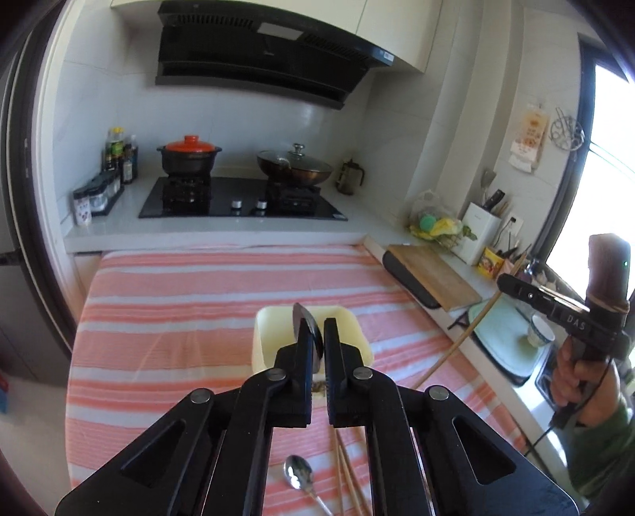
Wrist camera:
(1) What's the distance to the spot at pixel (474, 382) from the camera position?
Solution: roughly 45.7 cm
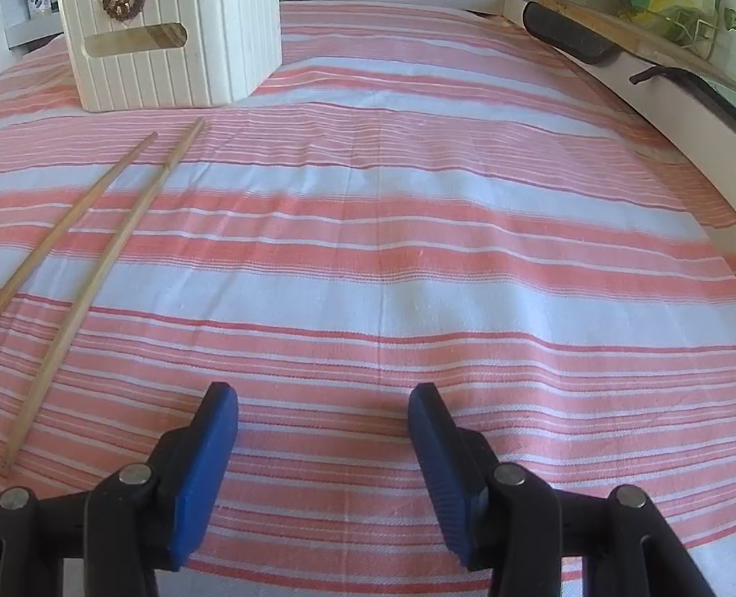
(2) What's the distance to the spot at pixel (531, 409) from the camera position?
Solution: roughly 12.5 cm
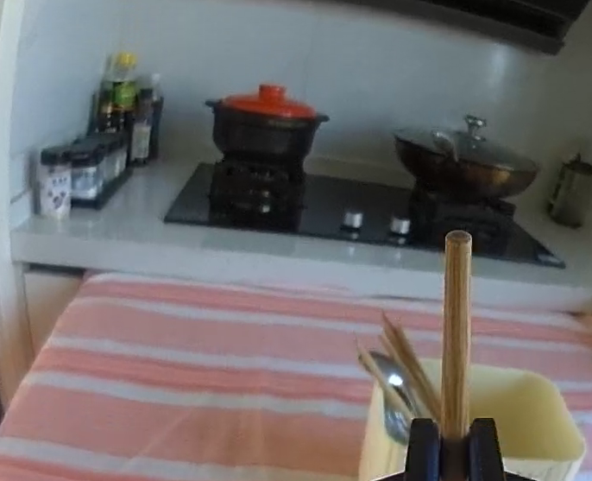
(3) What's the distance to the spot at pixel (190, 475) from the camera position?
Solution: roughly 44.4 cm
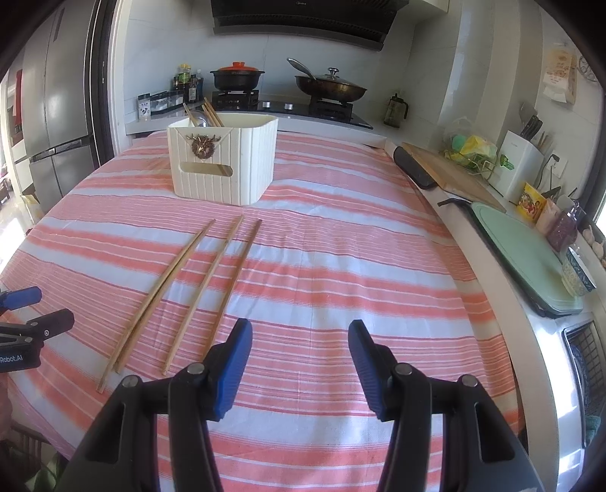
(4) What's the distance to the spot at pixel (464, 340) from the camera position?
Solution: roughly 21.4 cm
